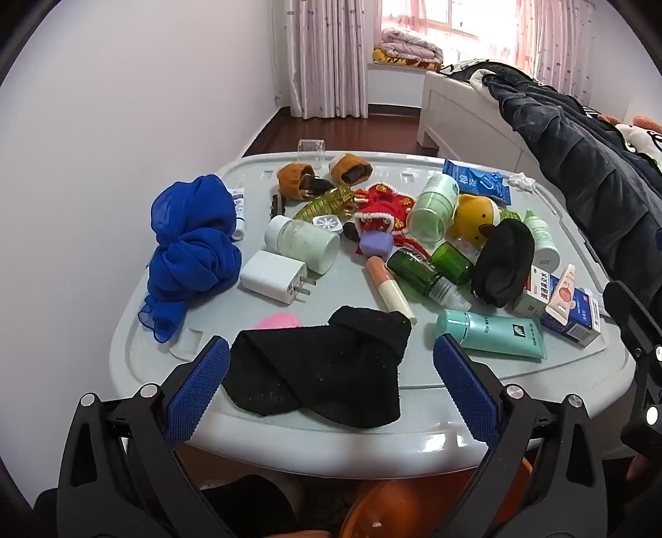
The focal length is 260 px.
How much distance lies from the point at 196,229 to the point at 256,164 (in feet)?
0.854

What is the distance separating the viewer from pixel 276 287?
8.51 inches

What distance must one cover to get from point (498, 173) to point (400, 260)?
0.319m

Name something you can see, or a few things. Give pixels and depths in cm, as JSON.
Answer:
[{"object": "flat black cloth", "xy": [327, 373], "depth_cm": 16.2}]

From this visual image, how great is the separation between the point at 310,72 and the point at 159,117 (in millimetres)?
1417

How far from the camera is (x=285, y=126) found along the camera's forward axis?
5.323ft

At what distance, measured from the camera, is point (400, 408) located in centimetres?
16.4

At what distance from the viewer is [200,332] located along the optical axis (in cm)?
20.6

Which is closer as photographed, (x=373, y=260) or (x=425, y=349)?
(x=425, y=349)

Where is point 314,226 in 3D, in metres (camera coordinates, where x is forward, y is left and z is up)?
(0.241, 0.018, 0.041)

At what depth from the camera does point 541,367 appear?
0.166 meters

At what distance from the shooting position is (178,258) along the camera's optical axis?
0.186 m

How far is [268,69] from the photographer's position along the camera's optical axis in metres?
1.276

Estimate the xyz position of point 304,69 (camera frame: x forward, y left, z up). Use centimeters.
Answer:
(137.2, 20.2, 139.7)

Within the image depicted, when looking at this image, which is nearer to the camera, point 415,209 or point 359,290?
point 359,290

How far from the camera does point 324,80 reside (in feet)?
4.642

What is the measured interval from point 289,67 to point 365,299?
187.2 cm

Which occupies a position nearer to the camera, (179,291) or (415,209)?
(179,291)
